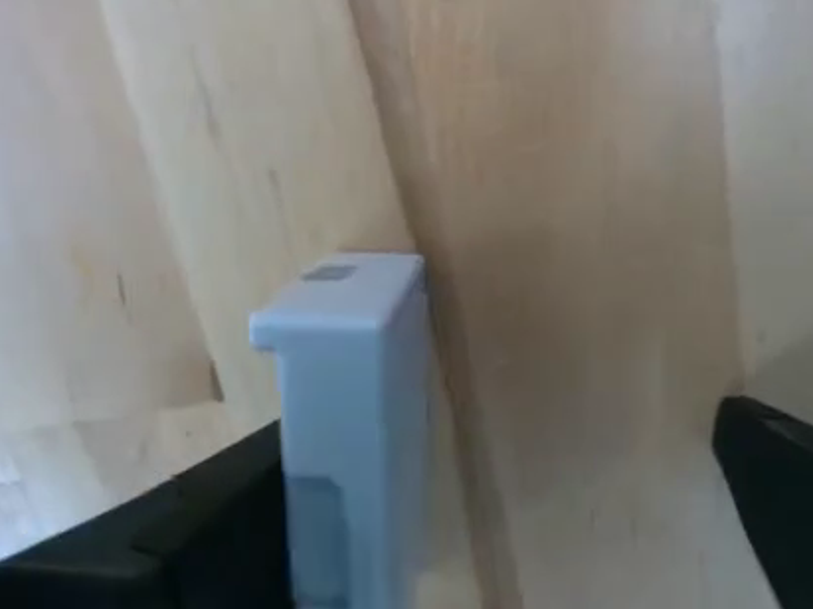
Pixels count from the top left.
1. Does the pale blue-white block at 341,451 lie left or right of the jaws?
Left.
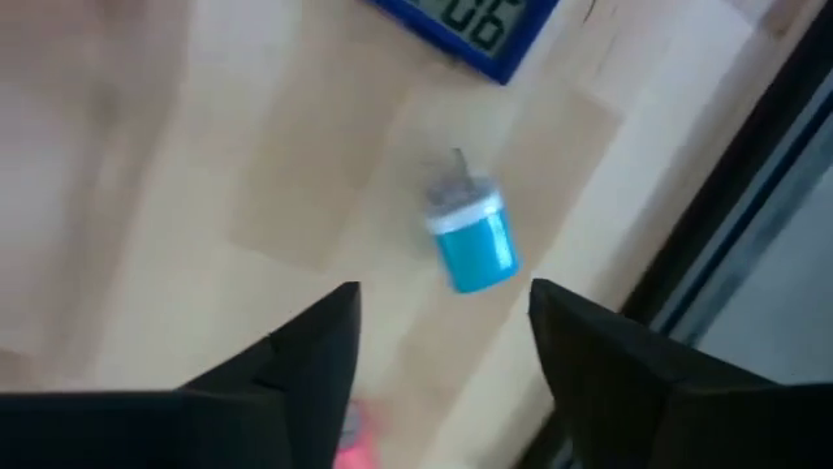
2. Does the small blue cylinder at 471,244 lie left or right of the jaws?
Right.
